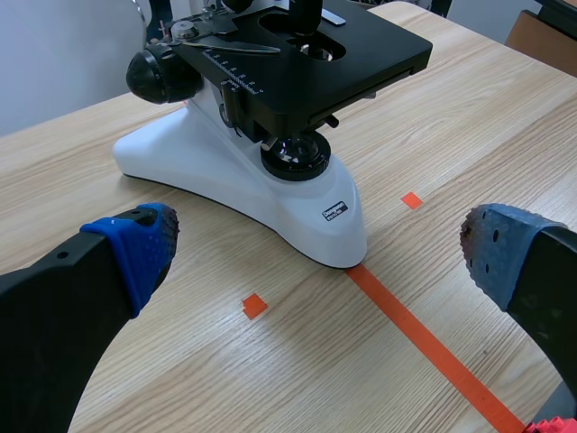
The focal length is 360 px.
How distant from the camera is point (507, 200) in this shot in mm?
408

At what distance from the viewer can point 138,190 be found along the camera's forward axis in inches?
15.90

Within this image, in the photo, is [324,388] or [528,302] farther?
[324,388]

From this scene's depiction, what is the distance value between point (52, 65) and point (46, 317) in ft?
4.74

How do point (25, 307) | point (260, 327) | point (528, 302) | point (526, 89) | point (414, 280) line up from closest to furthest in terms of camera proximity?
point (25, 307), point (528, 302), point (260, 327), point (414, 280), point (526, 89)

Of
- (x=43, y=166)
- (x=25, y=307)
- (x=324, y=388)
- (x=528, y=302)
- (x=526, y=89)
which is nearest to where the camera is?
(x=25, y=307)

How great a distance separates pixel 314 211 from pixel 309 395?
0.15 m

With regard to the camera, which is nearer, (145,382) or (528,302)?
(528,302)

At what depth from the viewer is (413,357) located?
0.973 ft

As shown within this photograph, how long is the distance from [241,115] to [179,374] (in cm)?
20.9

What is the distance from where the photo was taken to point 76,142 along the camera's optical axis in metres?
0.45

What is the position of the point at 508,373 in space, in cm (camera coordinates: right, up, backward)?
(18.0, -12.4, -29.0)

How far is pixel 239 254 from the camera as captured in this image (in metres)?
0.35

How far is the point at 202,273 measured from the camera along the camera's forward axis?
0.34 metres

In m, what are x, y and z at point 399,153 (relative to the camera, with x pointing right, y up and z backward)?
(0.138, 0.089, -0.453)

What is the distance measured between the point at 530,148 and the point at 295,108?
0.41 metres

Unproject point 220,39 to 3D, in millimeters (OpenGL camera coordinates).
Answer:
(-50, 130, -249)

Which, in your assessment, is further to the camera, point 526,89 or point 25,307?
point 526,89

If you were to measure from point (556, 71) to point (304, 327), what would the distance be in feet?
2.05

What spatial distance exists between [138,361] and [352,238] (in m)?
0.21

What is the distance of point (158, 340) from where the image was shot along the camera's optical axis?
30.1 cm

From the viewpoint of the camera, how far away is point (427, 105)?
1.710 feet

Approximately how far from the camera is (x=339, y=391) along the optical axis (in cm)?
28.0
